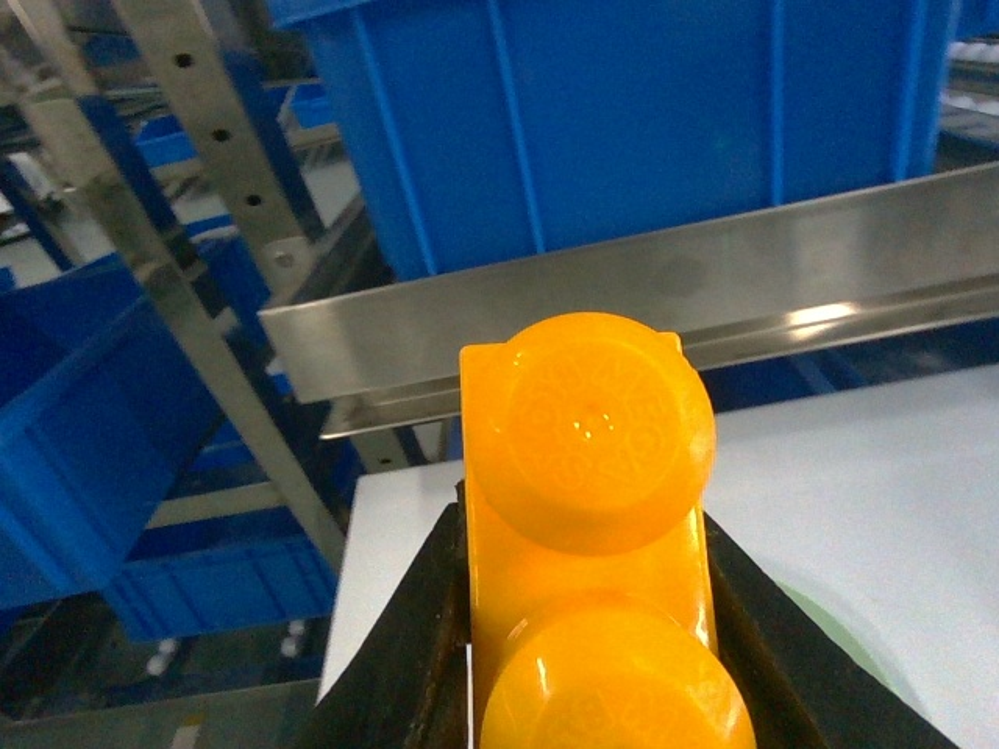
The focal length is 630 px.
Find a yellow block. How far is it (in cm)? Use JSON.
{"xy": [589, 532], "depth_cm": 7.1}
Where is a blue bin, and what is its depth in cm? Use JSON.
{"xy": [625, 108], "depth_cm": 33.1}
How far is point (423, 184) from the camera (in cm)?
35.4
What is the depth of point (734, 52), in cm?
31.6
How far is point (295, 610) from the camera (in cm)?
96.7
